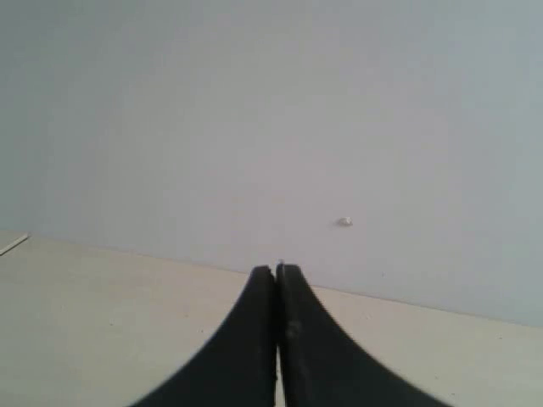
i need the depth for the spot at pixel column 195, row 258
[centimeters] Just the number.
68.9
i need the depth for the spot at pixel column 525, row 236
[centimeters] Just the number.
63.6
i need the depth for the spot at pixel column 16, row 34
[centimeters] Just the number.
57.8
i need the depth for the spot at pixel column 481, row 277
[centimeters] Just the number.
66.6
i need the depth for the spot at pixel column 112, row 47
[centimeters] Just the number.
57.7
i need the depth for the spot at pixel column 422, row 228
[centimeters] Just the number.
64.2
